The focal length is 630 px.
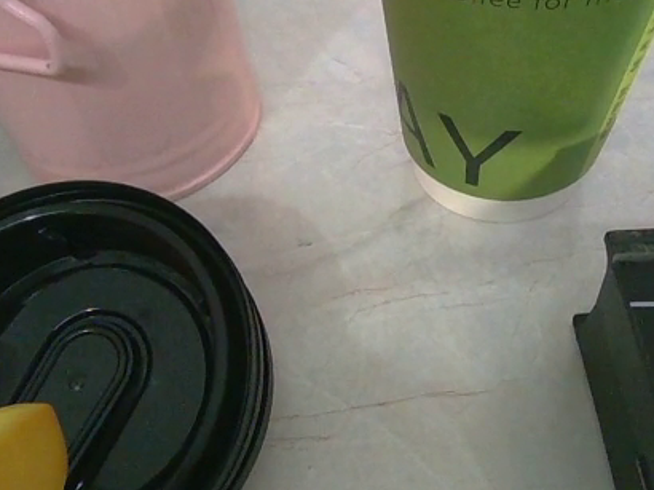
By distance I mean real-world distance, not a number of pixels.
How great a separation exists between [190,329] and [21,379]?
42 mm

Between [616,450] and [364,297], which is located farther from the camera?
[364,297]

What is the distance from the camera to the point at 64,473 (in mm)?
101

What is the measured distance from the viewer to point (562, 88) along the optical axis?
15.0cm

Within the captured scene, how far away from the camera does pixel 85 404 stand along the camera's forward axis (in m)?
0.15

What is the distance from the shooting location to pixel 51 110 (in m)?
0.18

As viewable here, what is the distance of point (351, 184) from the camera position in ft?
0.72

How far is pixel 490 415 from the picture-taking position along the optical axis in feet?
0.55

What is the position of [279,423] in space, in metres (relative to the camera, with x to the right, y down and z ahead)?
(-0.012, 0.048, 0.173)

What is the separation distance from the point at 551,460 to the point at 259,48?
20.2cm

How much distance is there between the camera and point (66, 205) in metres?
0.15

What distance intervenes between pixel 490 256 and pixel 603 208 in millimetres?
43

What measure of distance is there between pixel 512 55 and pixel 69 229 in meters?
0.12

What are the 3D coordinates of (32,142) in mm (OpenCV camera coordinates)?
(-93, -32, 200)

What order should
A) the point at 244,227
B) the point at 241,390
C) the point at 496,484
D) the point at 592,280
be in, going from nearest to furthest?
the point at 241,390 → the point at 496,484 → the point at 592,280 → the point at 244,227

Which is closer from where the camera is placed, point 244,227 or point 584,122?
point 584,122

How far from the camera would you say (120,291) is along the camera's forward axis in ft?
0.54

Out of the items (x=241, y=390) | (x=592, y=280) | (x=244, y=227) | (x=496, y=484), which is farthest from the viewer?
(x=244, y=227)

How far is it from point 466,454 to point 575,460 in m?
0.03

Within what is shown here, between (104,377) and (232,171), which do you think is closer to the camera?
(104,377)

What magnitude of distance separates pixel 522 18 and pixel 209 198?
12.8 centimetres

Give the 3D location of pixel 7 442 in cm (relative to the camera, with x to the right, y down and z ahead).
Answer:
(-4.1, 2.5, 8.5)

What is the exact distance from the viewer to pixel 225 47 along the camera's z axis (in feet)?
0.67
